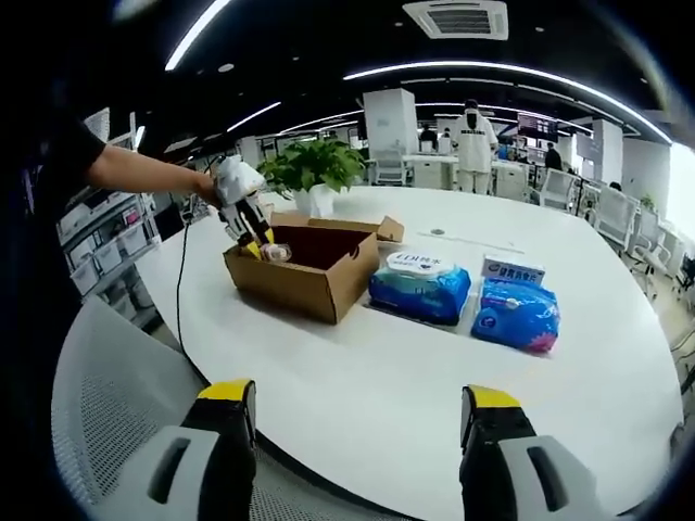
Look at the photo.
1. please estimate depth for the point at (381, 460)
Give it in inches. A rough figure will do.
7 in
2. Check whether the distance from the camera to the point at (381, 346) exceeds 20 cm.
Yes
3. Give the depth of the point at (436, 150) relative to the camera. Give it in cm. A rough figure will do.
473 cm
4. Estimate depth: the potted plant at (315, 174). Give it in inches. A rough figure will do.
28 in
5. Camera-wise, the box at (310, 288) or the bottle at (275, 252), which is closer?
The box
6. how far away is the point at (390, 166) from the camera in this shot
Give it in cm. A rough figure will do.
321 cm
